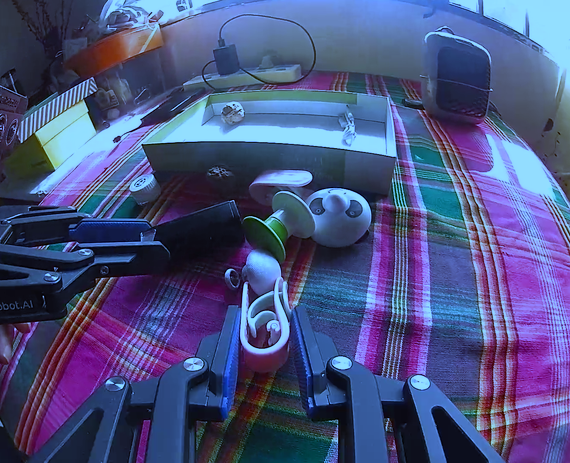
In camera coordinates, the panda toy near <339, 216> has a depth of 15.9 centimetres.
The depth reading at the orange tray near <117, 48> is 38.4 centimetres.
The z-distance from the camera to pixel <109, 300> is 14.9 centimetres.
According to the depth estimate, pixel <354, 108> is 28.6 centimetres from the camera.
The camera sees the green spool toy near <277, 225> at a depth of 15.0 centimetres.
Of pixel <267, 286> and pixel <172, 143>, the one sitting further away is pixel <172, 143>.
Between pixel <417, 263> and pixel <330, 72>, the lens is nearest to pixel <417, 263>.
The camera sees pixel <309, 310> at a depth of 13.6 centimetres.
